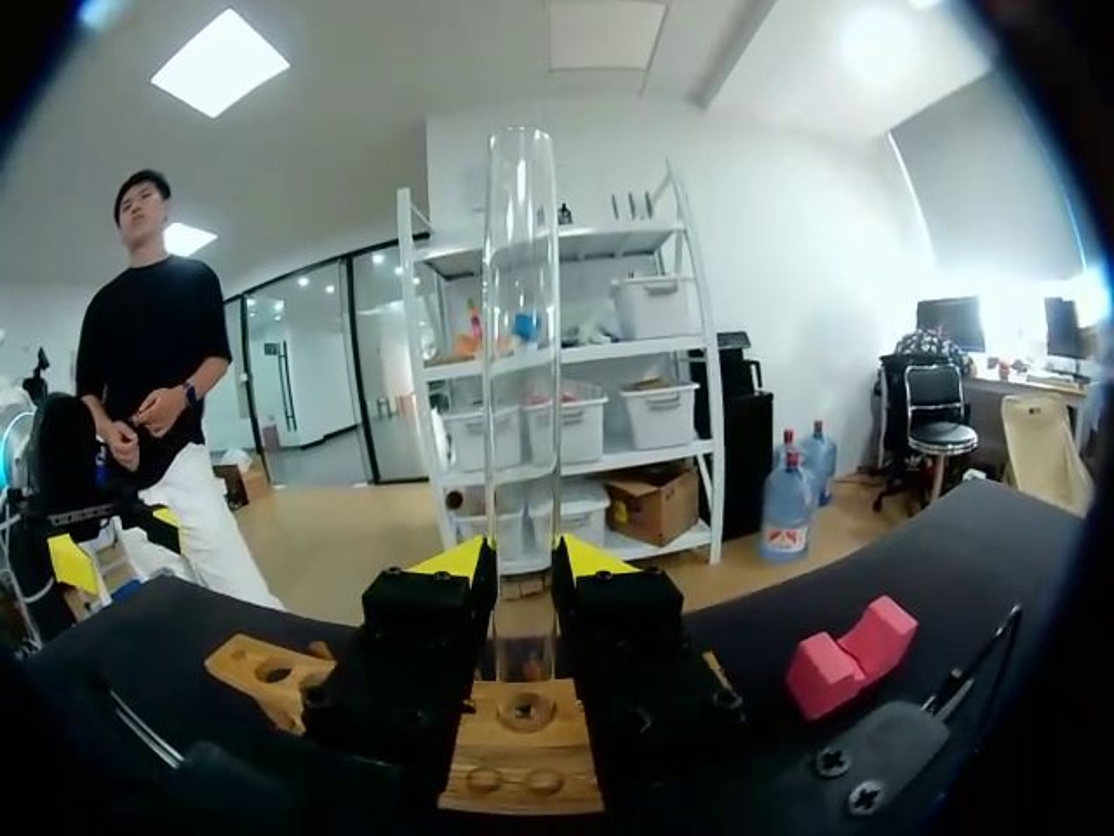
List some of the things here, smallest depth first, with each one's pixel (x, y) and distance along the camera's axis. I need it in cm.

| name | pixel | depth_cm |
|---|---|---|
| white plastic bin | [510, 539] | 10.1 |
| blue water bottle | [789, 509] | 121.0 |
| white plastic bin | [582, 418] | 128.8 |
| white plastic bin | [646, 307] | 130.0 |
| white plastic bin | [658, 417] | 131.7 |
| white metal shelf | [615, 350] | 131.8 |
| white metal shelf | [615, 458] | 133.7 |
| white plastic bin | [465, 429] | 134.6 |
| brown cardboard box | [653, 505] | 136.2 |
| white plastic bin | [583, 504] | 142.9 |
| white metal shelf | [622, 239] | 144.1 |
| white metal shelf | [617, 544] | 145.3 |
| blue water bottle | [818, 451] | 150.5 |
| brown cardboard box | [242, 488] | 278.6 |

